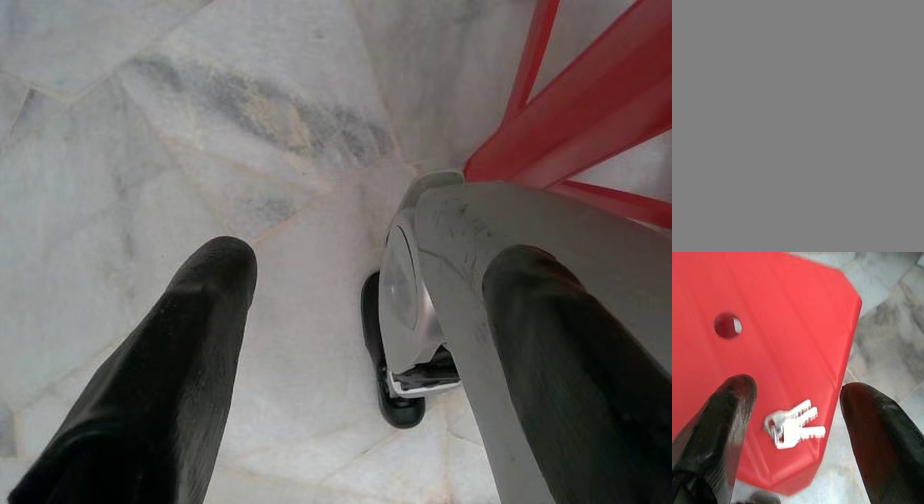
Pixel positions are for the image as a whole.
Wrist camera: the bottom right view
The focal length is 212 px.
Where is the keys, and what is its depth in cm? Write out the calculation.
Location: (793, 424)
Endpoints: (770, 435), (815, 418)
Size in the image = sqrt((815 - 770)^2 + (435 - 418)^2) = 48 px
Actual size: about 4.5 cm
Distance from the camera = focal length * actual size / size in the image = 212 * 4.5 / 48 = 19.9 cm
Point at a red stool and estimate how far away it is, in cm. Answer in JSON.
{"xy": [693, 372], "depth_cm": 21.0}
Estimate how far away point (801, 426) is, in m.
0.19
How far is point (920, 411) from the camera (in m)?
0.68
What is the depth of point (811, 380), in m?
0.22
